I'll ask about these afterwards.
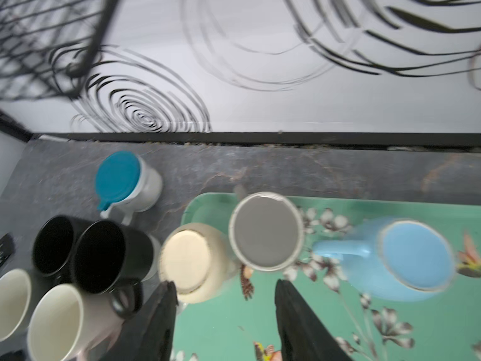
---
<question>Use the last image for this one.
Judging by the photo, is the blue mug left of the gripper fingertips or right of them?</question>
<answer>Right</answer>
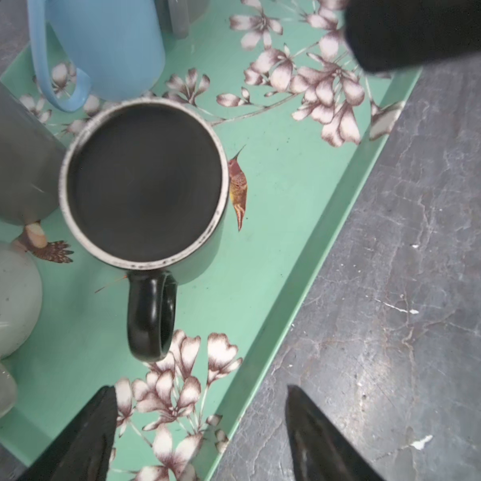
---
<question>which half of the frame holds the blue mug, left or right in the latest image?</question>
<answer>Left</answer>
